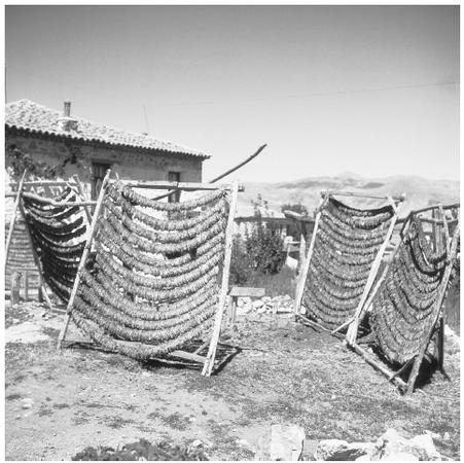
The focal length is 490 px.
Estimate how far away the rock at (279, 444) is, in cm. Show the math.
Endpoints: (256, 443), (304, 443)
Physical span ≈ 33.9 cm
Apparent span = 304 - 256 = 48 px
Depth = focal length · physical span / apparent span = 490 · 33.9 / 48 = 346.1 cm
